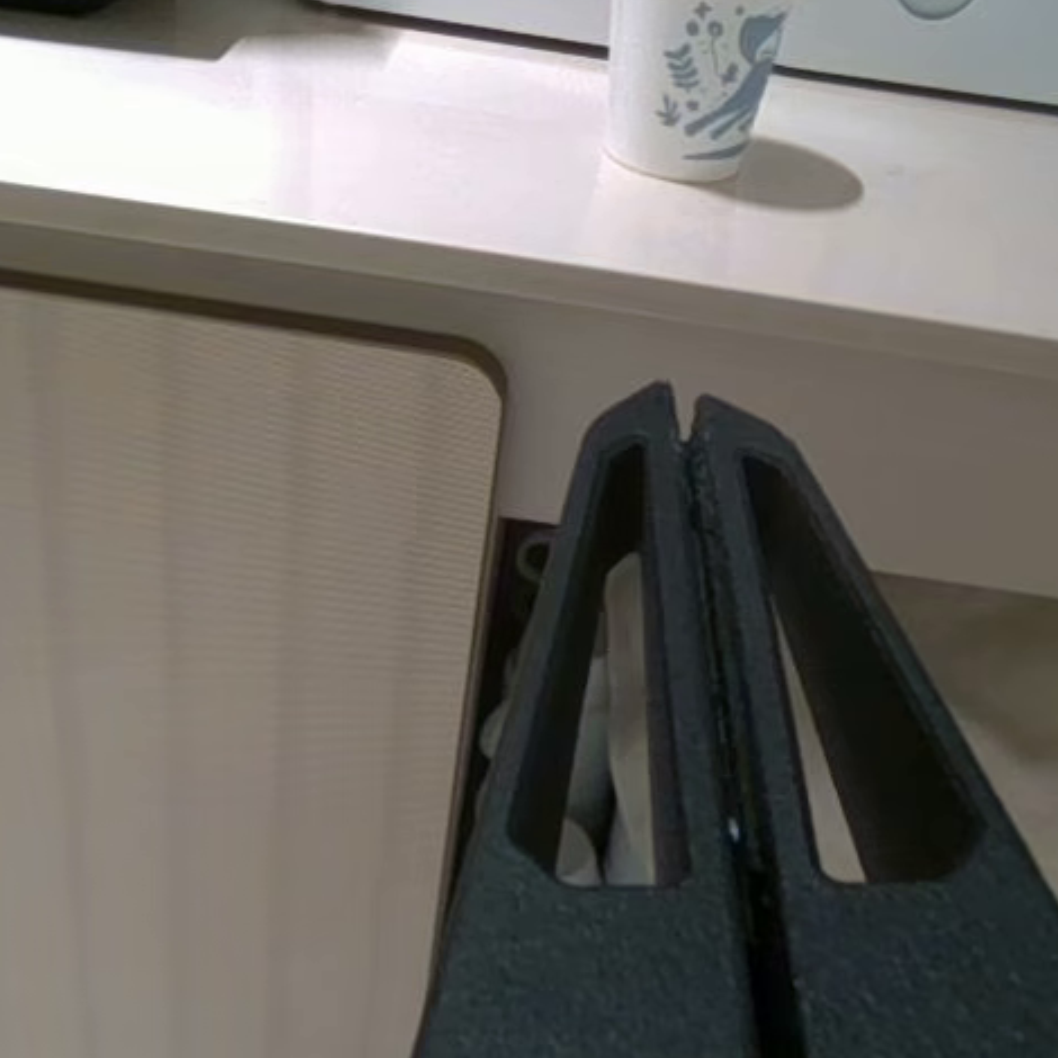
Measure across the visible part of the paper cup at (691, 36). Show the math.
Real size ≈ 5.9 cm
Edge pixels: (610, 25), (777, 49)
Size in pixels = √((777 − 610)² + (49 − 25)²) = 169 px
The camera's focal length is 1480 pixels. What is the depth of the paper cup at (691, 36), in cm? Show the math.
Distance = focal length × real size / size in pixels = 1480 × 5.9 / 169 = 51.7 cm
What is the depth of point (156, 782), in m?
0.60
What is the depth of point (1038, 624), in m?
0.80
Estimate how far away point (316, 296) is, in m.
0.48
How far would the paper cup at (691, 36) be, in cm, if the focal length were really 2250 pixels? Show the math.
Distance = focal length × real size / size in pixels = 2250 × 5.9 / 169 = 78.6 cm
